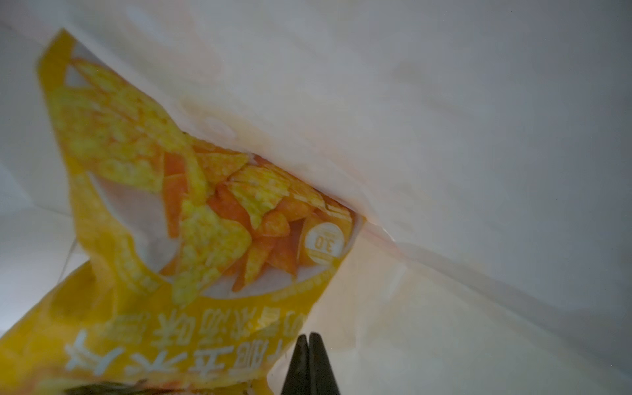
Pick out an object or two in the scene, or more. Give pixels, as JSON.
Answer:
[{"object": "yellow chip packet", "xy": [191, 222]}]

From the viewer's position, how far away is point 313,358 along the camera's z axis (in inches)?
3.04
